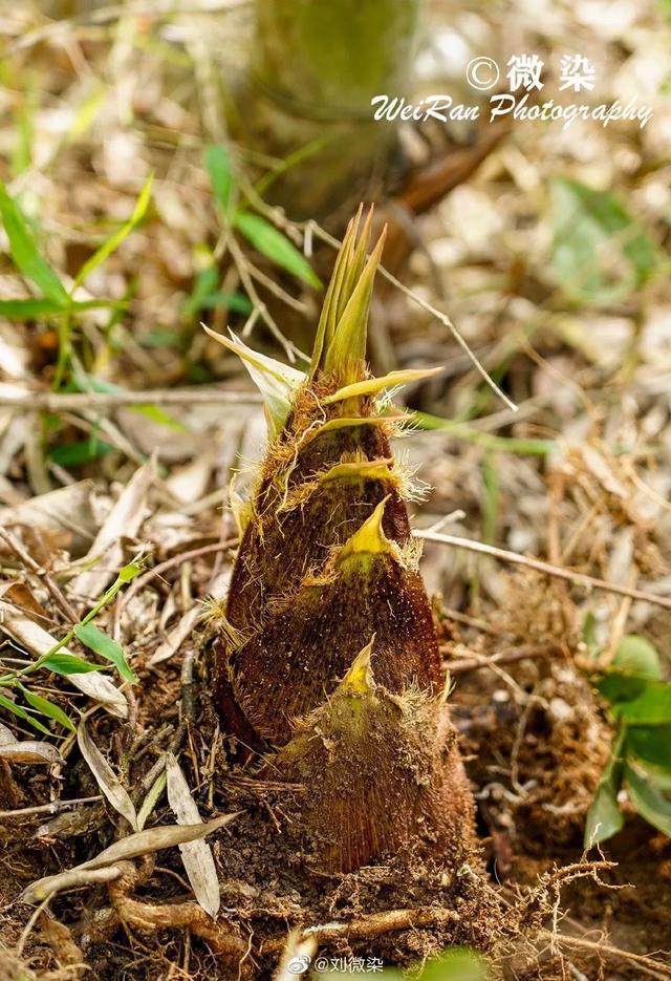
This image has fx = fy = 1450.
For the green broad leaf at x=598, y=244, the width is 6 cm.
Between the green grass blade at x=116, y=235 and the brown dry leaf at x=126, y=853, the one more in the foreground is the brown dry leaf.
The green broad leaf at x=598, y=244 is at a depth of 95 cm.
